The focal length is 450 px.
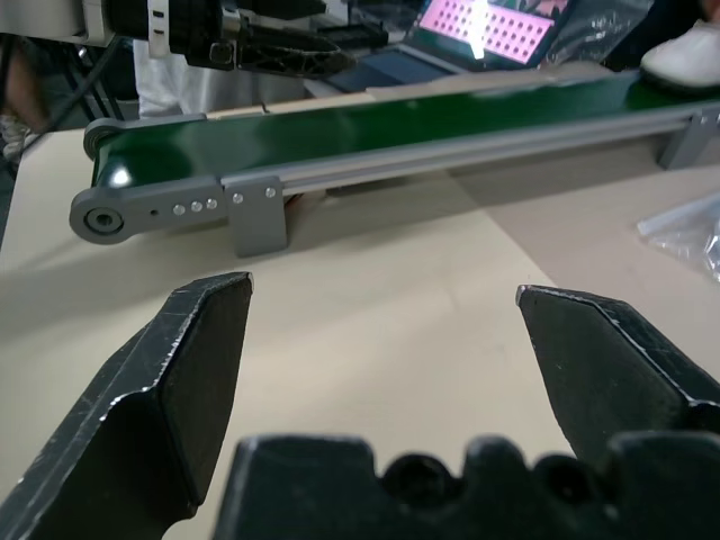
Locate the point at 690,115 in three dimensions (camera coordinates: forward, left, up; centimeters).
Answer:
(43.6, -33.2, 15.3)

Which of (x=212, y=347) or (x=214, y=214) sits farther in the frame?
(x=214, y=214)

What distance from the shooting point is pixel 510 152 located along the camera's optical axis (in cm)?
37.6

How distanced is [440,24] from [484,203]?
23.19 inches

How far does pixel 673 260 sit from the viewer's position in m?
0.363

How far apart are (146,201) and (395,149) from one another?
17.9 centimetres

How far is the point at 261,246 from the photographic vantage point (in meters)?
0.338

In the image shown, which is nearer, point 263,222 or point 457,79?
point 263,222

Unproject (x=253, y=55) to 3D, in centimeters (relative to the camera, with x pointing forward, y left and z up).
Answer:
(31.7, 7.3, 15.4)

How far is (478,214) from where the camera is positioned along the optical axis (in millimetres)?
399

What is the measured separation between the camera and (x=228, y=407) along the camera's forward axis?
84 millimetres

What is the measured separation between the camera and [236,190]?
0.983 feet

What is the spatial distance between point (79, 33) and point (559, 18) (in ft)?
2.374

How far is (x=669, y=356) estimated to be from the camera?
64 millimetres

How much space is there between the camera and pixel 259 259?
1.123 ft

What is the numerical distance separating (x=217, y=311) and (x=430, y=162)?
0.977 feet

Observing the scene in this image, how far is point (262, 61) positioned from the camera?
12.76 inches

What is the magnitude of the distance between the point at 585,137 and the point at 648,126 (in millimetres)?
81

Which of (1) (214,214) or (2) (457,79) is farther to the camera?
(2) (457,79)

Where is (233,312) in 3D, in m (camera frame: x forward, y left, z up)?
(0.087, 0.024, -0.008)

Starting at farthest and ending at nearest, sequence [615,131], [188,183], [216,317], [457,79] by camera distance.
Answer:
[457,79] → [615,131] → [188,183] → [216,317]

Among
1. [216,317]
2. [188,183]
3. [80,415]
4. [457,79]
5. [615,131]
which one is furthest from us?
[457,79]

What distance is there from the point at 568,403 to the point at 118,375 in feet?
0.252
